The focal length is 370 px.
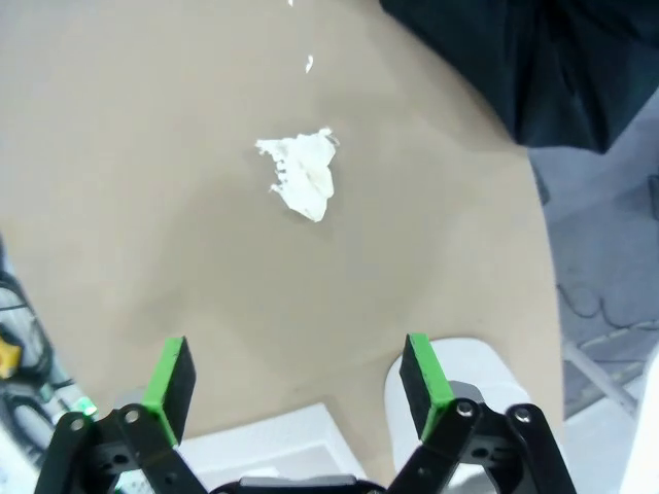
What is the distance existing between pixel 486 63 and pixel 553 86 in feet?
0.184

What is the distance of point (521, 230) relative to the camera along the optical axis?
1.125ft

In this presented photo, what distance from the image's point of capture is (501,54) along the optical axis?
23.6 centimetres

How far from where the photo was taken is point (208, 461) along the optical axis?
1.141 feet

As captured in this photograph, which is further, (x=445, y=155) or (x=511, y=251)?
(x=511, y=251)

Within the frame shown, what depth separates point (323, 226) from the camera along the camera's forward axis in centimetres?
34.3

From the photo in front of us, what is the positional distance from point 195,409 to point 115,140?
31.3 cm

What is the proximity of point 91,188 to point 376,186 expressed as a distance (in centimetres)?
29.1

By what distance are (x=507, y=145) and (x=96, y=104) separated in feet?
1.343

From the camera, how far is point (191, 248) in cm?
35.0

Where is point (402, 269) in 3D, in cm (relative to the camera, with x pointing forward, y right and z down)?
(35.4, 6.9, 1.3)

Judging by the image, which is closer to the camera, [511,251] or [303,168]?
[303,168]

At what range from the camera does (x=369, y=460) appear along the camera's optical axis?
0.423 metres

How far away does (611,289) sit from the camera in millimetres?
1317

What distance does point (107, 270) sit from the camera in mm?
357

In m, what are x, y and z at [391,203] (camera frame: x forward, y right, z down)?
(0.336, 0.057, -0.048)

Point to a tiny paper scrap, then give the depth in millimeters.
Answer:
(309, 63), 302 millimeters

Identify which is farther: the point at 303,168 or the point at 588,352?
the point at 588,352
